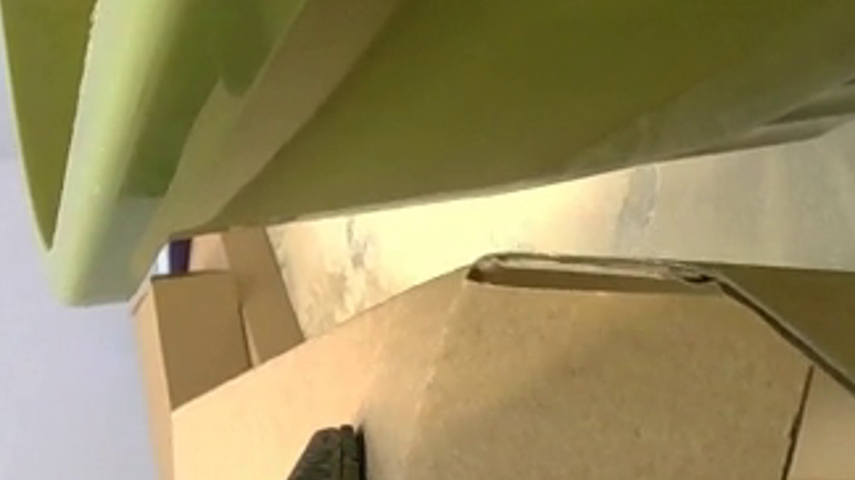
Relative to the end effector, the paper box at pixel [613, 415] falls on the right.
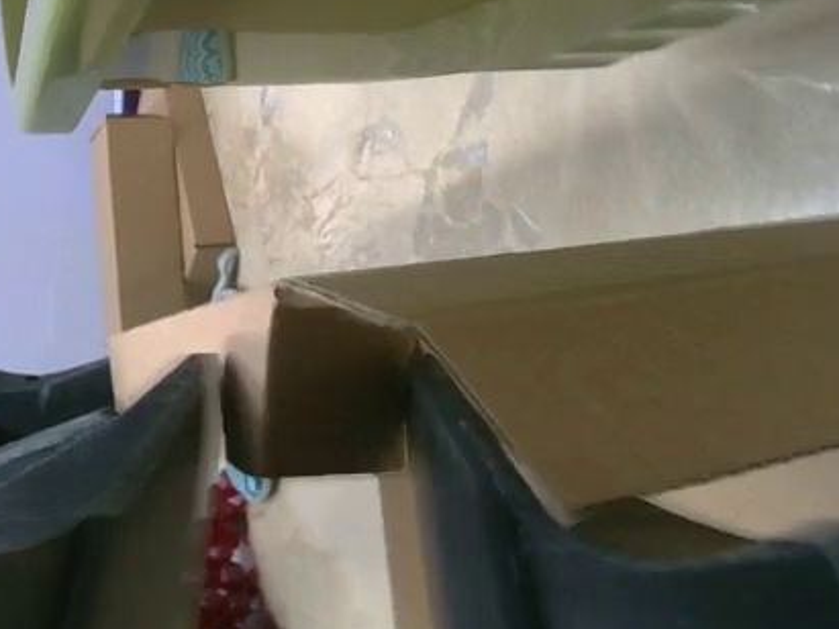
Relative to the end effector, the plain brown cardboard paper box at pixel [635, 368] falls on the right.
